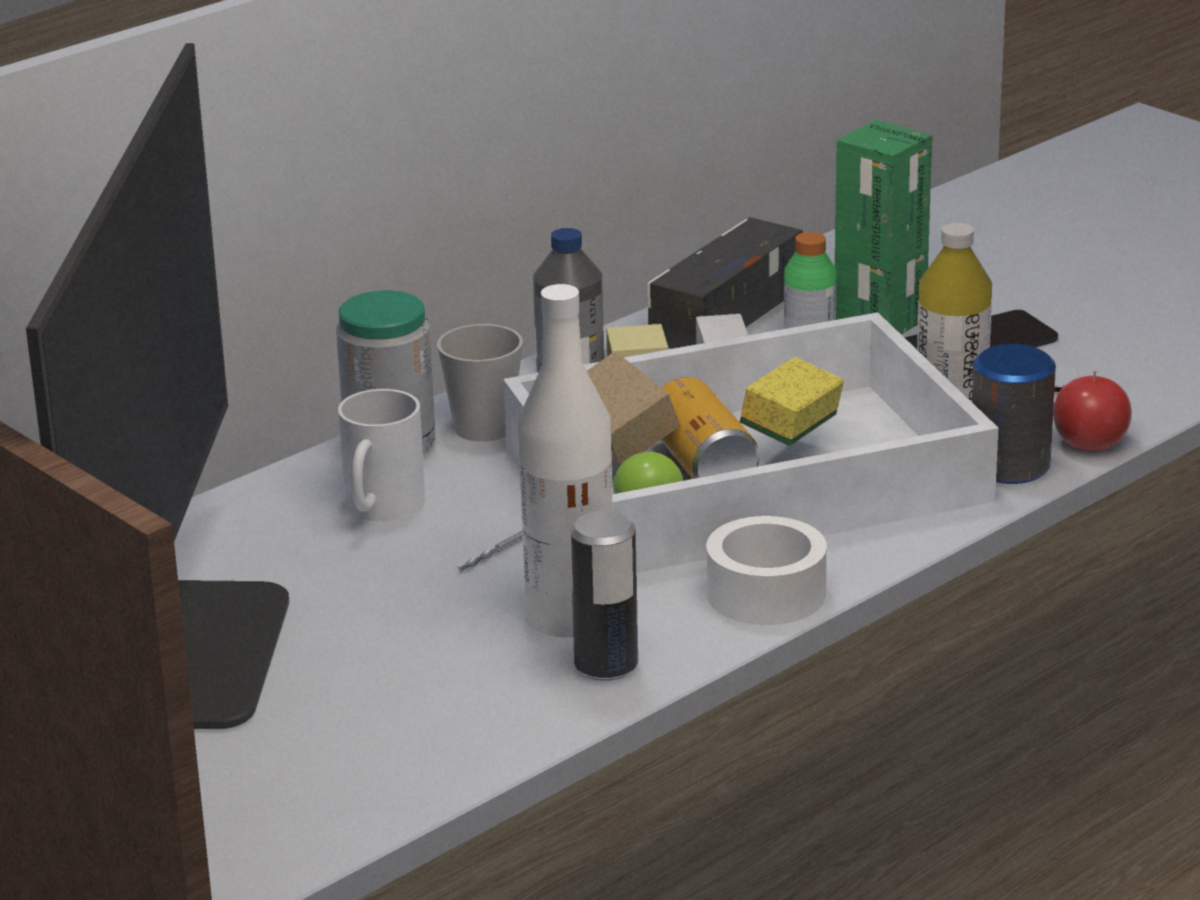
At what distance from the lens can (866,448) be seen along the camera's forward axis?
8.408ft

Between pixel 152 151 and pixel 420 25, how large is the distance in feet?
2.304

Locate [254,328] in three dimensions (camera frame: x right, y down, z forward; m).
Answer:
(-0.350, -0.123, 2.948)

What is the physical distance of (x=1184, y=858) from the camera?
318.2cm

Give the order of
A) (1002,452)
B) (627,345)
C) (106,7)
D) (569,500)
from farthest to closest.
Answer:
(106,7)
(627,345)
(1002,452)
(569,500)

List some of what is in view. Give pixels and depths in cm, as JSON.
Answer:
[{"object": "can", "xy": [1017, 407], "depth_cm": 261.3}]

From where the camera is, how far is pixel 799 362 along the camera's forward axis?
269.0 cm

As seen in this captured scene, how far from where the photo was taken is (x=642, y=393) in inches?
103.65

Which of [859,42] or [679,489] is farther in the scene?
[859,42]

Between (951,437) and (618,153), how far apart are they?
777mm

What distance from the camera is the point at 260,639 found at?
2427mm

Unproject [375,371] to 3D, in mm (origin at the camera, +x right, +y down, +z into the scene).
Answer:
(-206, -72, 2666)

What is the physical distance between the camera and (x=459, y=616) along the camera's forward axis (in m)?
2.471

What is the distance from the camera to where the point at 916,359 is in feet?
8.913

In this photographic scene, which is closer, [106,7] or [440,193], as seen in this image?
[440,193]

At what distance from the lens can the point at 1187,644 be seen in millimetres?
3571

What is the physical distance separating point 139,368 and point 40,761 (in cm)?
32.7

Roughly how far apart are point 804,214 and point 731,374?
750 mm
